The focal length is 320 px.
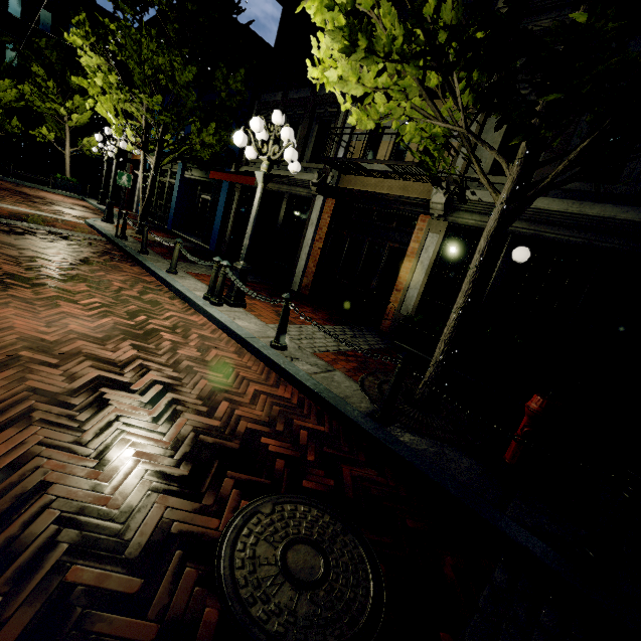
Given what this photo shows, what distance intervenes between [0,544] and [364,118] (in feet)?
17.9

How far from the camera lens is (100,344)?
3.78 metres

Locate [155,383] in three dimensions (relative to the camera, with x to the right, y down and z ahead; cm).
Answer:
(-172, 66, 334)

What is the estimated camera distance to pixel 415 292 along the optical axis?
26.3 feet

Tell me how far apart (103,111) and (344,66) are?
9857 mm

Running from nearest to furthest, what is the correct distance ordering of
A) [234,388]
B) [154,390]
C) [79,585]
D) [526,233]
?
[79,585]
[154,390]
[234,388]
[526,233]

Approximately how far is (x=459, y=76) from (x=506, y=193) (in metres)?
2.38

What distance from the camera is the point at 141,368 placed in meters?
3.54

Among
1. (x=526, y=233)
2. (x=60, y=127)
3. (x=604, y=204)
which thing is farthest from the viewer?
(x=60, y=127)

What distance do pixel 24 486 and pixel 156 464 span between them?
717 millimetres

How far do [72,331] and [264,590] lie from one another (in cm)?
368

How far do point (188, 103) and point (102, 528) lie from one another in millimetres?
12094

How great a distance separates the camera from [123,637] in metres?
1.41

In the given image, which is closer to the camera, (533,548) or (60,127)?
(533,548)

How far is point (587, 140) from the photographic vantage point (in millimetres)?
2692

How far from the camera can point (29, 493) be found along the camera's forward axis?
1888 millimetres

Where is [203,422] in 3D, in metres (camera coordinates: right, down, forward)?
(-1.08, 0.94, 2.98)

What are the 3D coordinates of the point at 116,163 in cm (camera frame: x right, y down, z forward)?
(-783, -601, 1230)

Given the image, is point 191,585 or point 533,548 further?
point 533,548

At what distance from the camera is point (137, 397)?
9.93 ft

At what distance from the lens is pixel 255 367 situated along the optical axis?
4.41m

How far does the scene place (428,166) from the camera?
20.2ft

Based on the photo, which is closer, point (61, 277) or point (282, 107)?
point (61, 277)
